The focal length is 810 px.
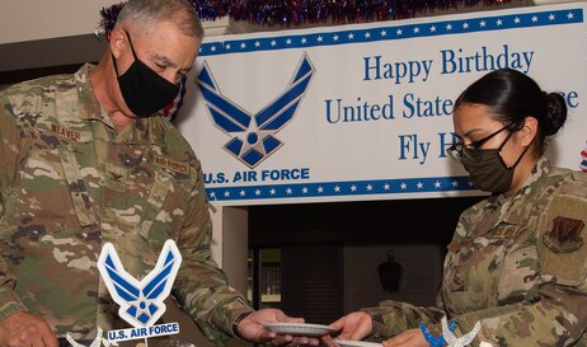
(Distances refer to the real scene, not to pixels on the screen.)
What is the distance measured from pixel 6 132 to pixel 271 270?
389 inches

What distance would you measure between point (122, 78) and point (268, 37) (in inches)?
57.4

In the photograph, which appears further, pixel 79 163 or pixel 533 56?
pixel 533 56

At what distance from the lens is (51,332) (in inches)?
61.7

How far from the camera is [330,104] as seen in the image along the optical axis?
3423 millimetres

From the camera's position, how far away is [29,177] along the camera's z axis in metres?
2.00

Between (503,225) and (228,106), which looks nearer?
(503,225)

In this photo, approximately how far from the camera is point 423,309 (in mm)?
2207

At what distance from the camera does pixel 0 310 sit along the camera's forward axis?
1.65m

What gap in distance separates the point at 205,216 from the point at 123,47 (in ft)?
1.69

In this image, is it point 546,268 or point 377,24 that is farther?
point 377,24

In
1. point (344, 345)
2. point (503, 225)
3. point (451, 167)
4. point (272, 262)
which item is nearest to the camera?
point (344, 345)

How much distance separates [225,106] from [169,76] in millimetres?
1370

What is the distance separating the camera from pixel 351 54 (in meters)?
3.45

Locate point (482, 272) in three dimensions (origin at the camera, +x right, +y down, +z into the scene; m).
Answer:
(0.48, 0.25, 2.02)

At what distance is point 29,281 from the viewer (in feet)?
6.40

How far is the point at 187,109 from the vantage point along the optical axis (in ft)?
11.8

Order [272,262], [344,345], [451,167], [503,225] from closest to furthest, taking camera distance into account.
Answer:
[344,345] < [503,225] < [451,167] < [272,262]

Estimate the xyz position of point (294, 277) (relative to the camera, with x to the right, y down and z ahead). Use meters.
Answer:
(0.01, 1.41, 10.91)

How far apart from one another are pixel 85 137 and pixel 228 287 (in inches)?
21.0

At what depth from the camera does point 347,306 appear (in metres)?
10.6

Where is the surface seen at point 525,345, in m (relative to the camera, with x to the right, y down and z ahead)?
(0.49, 0.36, 1.66)

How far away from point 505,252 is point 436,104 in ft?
4.55
